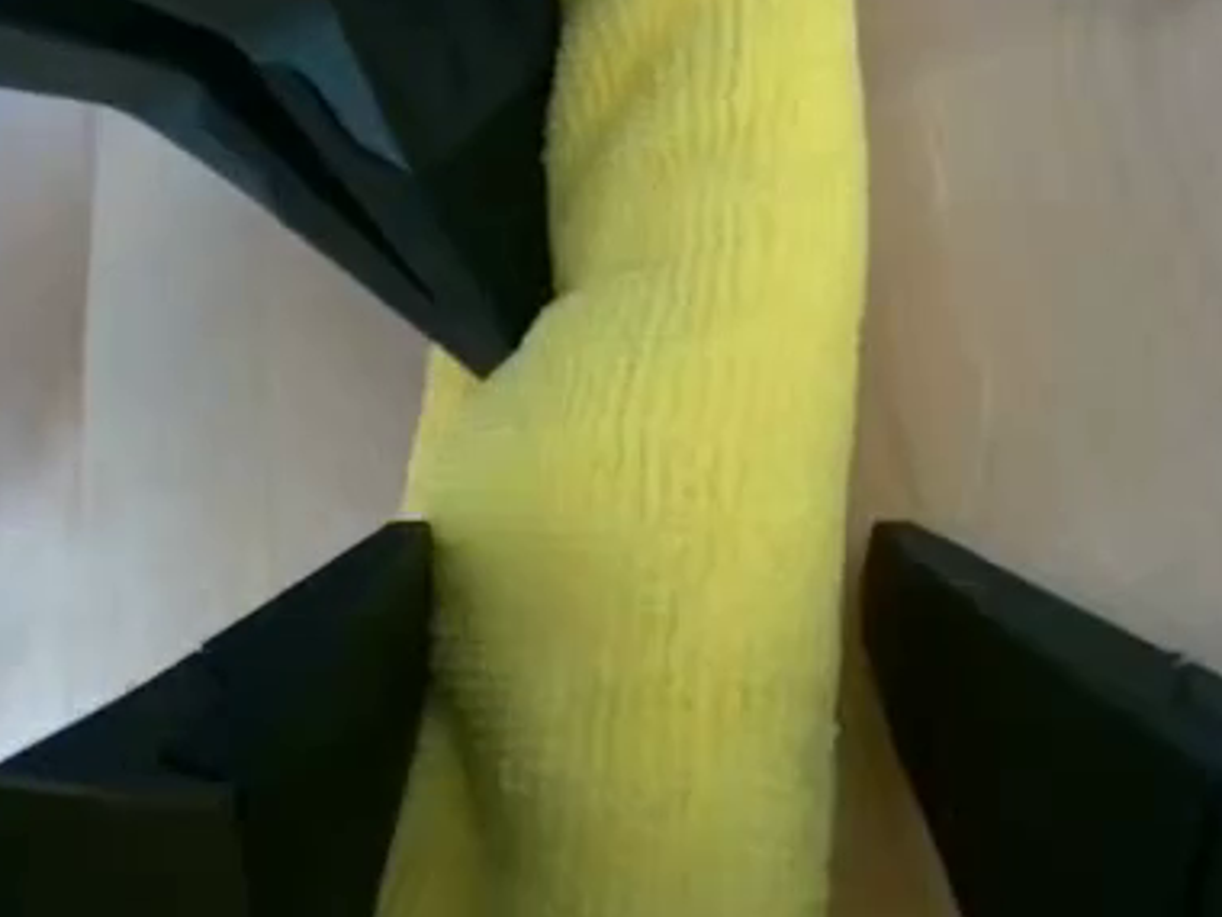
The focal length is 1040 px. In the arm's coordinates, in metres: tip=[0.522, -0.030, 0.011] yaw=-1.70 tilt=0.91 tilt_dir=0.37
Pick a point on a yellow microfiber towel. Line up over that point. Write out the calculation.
Yellow microfiber towel: pixel (654, 403)
Spot straight below the gripper: (642, 561)
Error right in the picture ≈ 0.009 m
Error up in the picture ≈ 0.011 m
Picture right, in the arm's axes = (cos(yaw), sin(yaw)) = (cos(-1.70), sin(-1.70)) = (-0.129, -0.992)
Picture up, in the arm's axes = (-sin(yaw), cos(yaw)) = (0.992, -0.129)
Move = error right · picture right + error up · picture up = 0.009 · (-0.129, -0.992) + 0.011 · (0.992, -0.129) = (0.010, -0.010) m
New position = tip + move = (0.522, -0.030) + (0.010, -0.010) = (0.532, -0.040) m
Distance to move = √(0.010² + (-0.010)²) = 0.014 m
Lined up before moving (within 0.02 m)? 0.014 < 0.02, so yes
